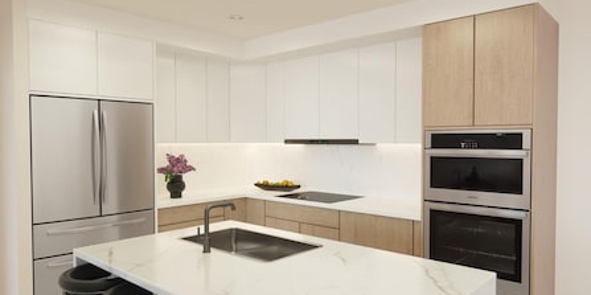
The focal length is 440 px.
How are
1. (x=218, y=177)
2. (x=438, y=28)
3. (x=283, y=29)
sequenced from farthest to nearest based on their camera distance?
(x=218, y=177), (x=283, y=29), (x=438, y=28)

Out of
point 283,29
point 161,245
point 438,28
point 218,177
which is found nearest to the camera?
point 161,245

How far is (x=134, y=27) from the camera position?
3817 mm

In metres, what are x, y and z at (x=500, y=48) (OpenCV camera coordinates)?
(1.36, -0.66, 2.87)

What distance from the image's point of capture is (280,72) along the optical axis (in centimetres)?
486

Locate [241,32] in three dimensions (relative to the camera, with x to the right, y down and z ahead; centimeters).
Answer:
(-53, -114, 442)

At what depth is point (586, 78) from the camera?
308 centimetres

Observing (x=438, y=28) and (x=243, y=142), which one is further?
(x=243, y=142)

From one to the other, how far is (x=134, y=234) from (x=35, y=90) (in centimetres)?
135

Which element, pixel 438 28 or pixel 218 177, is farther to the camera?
pixel 218 177

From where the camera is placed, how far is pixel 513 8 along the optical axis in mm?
2809

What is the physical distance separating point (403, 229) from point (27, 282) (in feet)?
9.18

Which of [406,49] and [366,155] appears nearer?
[406,49]

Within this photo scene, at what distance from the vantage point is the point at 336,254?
7.18ft

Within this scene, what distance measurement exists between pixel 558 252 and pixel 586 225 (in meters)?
0.28

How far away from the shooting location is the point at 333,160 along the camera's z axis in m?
4.76

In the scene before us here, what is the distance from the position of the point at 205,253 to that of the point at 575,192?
8.80 feet

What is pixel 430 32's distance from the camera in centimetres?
325

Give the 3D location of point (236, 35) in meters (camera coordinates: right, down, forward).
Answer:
(-0.60, -1.14, 4.54)

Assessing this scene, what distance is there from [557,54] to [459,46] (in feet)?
2.53

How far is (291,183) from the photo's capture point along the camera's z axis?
489 cm

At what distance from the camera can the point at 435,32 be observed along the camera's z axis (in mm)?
3215

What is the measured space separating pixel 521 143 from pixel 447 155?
52 cm
